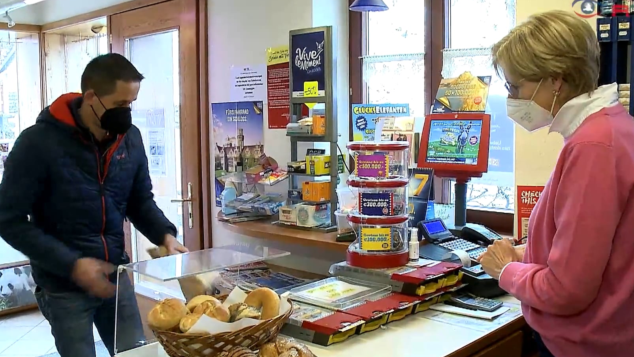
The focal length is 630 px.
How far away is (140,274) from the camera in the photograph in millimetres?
1789

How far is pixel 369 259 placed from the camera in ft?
7.17

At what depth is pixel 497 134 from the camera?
2819 millimetres

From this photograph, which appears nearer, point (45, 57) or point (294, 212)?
point (294, 212)

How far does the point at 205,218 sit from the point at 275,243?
783 mm

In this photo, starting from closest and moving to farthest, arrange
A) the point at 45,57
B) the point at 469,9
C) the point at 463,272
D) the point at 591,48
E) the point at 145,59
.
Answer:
the point at 591,48 < the point at 463,272 < the point at 469,9 < the point at 145,59 < the point at 45,57

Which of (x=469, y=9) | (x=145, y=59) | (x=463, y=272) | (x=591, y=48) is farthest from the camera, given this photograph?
(x=145, y=59)

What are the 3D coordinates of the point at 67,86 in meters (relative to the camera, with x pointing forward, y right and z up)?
(5.69, -2.24, 0.83)

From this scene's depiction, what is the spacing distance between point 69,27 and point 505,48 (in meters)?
4.79

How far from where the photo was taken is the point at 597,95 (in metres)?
1.38

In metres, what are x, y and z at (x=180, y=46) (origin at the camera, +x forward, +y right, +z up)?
(4.03, -0.87, 0.84)

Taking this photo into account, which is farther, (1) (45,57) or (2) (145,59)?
(1) (45,57)

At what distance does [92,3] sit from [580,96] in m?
4.32

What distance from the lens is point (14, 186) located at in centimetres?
208

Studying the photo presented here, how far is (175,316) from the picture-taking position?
159 cm

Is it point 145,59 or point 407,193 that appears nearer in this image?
point 407,193

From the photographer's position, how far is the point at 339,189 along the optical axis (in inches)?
104

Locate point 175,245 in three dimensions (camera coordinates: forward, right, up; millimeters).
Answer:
(2423, -541, -257)

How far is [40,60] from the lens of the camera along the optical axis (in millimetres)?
5714

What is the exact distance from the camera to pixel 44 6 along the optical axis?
18.3 feet

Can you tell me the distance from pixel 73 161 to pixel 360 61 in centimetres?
169

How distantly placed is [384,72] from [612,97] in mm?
1950

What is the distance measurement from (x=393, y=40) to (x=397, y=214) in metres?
1.30
